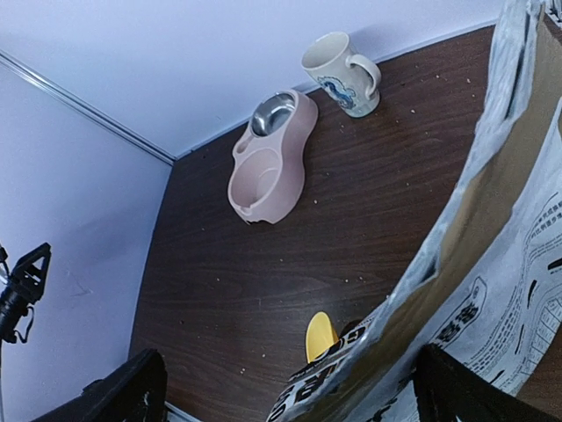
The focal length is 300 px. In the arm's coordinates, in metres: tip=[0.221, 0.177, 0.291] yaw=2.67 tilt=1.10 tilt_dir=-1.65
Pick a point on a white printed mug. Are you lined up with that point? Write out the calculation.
White printed mug: at (349, 78)
Spot straight below the gripper: (439, 357)
Offset right in the image ≈ -0.012 m
Offset up in the image ≈ 0.399 m
Image right, in the arm's axes = (cos(yaw), sin(yaw)) = (cos(2.67), sin(2.67)) = (-0.891, 0.454)
Image up, in the arm's axes = (-sin(yaw), cos(yaw)) = (-0.454, -0.891)
Move = offset right × image right + offset up × image up = -0.012 × (-0.891, 0.454) + 0.399 × (-0.454, -0.891) = (-0.170, -0.361) m
New position = tip + move = (0.221, 0.177) + (-0.170, -0.361) = (0.051, -0.184) m
Length of the move = √((-0.170)² + (-0.361)²) = 0.399 m
Lined up (within 0.02 m)? 0.399 ≥ 0.02, so no
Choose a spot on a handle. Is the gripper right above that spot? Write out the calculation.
Handle: at (357, 59)
Spot straight below the gripper: (439, 357)
Offset right in the image ≈ 0.019 m (as if seen from straight overhead; perspective puts the point's pixel left of the landing spot)
Offset up in the image ≈ 0.388 m
Image right, in the arm's axes = (cos(yaw), sin(yaw)) = (cos(2.67), sin(2.67)) = (-0.891, 0.454)
Image up, in the arm's axes = (-sin(yaw), cos(yaw)) = (-0.454, -0.891)
Move = offset right × image right + offset up × image up = 0.019 × (-0.891, 0.454) + 0.388 × (-0.454, -0.891) = (-0.193, -0.337) m
New position = tip + move = (0.221, 0.177) + (-0.193, -0.337) = (0.028, -0.160) m
Length of the move = √((-0.193)² + (-0.337)²) = 0.388 m
Lined up (within 0.02 m)? 0.388 ≥ 0.02, so no
